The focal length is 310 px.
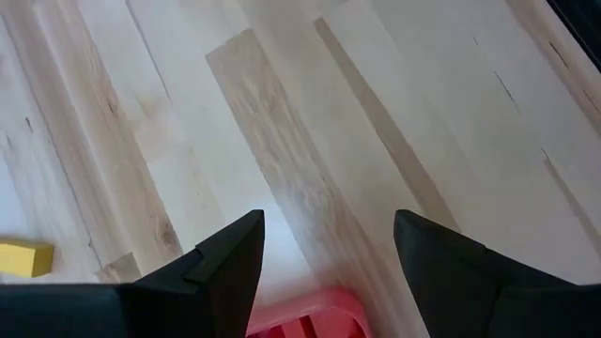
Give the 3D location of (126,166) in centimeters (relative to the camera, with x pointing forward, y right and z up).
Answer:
(25.8, -15.1, 0.4)

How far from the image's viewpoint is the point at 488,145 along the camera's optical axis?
20.4 cm

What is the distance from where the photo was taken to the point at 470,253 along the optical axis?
0.072 metres

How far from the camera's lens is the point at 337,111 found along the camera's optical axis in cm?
22.6

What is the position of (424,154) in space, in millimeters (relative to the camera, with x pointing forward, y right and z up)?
(212, 85, 12)

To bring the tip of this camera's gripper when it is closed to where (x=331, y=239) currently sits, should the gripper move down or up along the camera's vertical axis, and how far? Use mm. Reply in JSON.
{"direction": "down", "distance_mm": 30}

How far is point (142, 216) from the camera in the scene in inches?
9.93

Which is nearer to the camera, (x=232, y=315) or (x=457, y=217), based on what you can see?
(x=232, y=315)

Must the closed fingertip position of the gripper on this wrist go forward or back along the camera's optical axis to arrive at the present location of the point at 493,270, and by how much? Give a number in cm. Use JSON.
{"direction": "back", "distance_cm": 4.6}

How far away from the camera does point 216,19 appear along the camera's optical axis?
251mm

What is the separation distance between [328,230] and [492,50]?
0.170 meters

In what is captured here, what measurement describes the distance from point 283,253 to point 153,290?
0.625ft

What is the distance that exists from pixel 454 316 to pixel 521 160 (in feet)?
0.567

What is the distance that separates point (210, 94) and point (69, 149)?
14.3cm

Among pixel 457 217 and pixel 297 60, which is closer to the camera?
pixel 457 217

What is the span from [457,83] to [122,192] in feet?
0.910

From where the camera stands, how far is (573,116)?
195 mm

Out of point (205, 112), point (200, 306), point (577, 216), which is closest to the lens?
point (200, 306)

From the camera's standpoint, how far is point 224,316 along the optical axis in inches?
2.71

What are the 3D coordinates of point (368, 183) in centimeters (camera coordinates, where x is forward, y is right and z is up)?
(21.8, 4.7, -0.8)

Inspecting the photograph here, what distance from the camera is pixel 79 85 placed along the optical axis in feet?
0.898

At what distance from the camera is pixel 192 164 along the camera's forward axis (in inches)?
9.71

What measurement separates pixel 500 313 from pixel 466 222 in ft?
0.536

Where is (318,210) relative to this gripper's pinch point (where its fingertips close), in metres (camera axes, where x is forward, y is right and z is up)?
(0.114, 0.001, -0.010)

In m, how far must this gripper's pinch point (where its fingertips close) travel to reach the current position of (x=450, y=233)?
0.040

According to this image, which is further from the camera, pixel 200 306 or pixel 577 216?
pixel 577 216

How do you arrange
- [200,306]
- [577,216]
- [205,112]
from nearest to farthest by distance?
[200,306]
[577,216]
[205,112]
